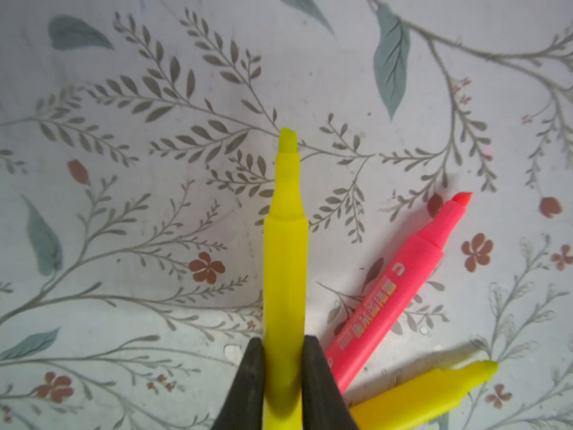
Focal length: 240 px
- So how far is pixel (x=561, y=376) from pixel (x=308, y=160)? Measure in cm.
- 17.4 cm
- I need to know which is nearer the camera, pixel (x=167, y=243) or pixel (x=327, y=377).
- Pixel (x=327, y=377) is in front.
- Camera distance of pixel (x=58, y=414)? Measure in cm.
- The depth is 11.7 cm.
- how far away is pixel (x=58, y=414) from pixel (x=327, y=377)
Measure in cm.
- Estimated: 13.9 cm.
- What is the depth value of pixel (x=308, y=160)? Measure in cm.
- It's roughly 10.4 cm from the lens.
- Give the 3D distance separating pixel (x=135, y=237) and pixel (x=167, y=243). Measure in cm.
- Straight line: 1.3 cm.
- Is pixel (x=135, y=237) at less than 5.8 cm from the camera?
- no
